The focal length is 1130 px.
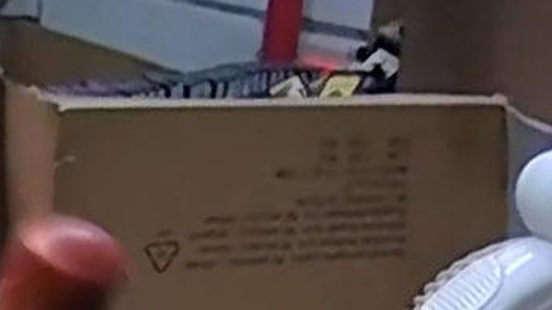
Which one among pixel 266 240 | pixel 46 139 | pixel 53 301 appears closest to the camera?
pixel 53 301

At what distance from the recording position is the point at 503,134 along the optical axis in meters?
0.874

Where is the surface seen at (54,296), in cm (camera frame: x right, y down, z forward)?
(-4.8, 3.1, 24.3)

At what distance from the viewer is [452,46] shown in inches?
48.55

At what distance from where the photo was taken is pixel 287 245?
808 mm

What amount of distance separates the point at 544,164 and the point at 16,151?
325 millimetres

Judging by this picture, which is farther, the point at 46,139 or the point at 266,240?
the point at 266,240

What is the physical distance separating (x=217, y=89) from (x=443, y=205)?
913 mm

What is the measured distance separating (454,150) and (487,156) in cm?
3.0

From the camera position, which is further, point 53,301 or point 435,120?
point 435,120

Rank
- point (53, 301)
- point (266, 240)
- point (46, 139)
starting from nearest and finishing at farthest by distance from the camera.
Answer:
point (53, 301) → point (46, 139) → point (266, 240)

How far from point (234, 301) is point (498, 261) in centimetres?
33.1

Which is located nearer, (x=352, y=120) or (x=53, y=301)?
(x=53, y=301)

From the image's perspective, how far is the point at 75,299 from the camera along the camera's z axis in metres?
0.244

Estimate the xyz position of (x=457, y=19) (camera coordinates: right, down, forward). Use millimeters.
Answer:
(191, -143, 1208)

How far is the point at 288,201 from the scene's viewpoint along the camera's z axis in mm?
804

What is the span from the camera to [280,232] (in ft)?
2.641

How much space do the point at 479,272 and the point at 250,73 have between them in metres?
1.224

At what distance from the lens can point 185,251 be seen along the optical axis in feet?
2.537

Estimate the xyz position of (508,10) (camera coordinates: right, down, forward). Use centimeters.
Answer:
(22.8, -14.3, 112.7)

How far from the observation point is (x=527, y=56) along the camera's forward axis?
1.156 meters

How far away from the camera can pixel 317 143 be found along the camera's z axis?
2.694 ft

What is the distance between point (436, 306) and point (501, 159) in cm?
27.5
